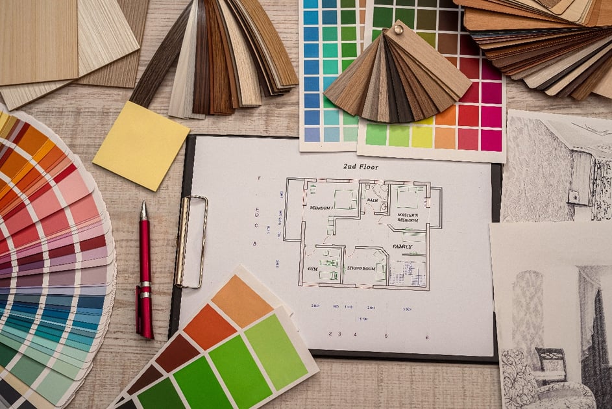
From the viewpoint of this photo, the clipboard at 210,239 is 28 in away.
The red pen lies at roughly 28 in from the camera.
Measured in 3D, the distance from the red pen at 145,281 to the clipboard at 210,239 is 3 in.
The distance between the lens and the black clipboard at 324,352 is 27 in.
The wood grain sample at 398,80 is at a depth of 28 in.
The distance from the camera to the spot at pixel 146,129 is 29 in.
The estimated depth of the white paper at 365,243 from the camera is 28 in.
